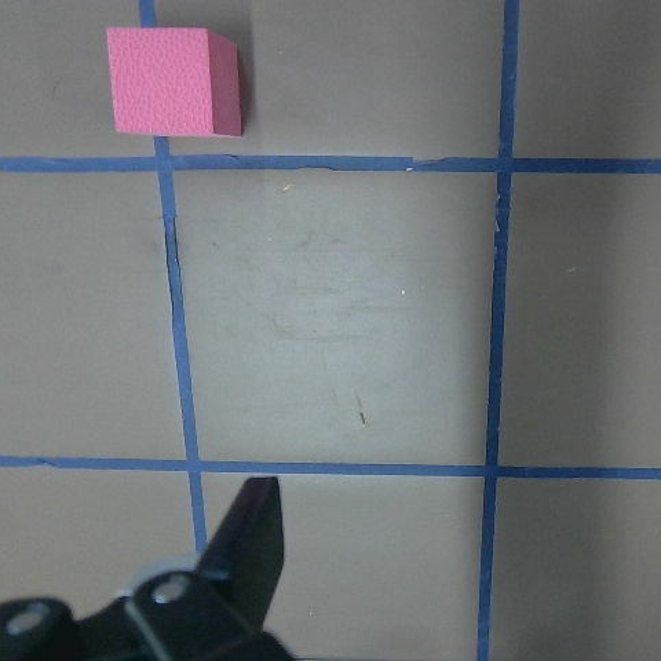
How far should the jaws open to grab the pinkish-red block seen at 174,75, in cm? Tell me briefly.
Answer:
Just about 7.6 centimetres.
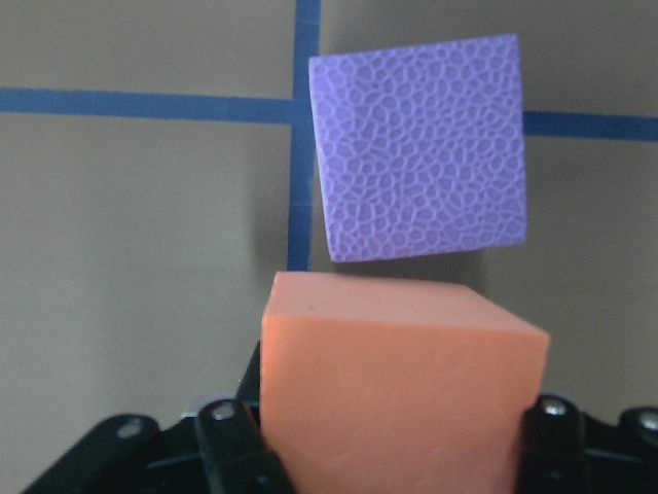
How far should the jaws open to grab the purple block seen at 418,124, in cm? Tell me briefly.
Answer:
Just about 5.8 centimetres.
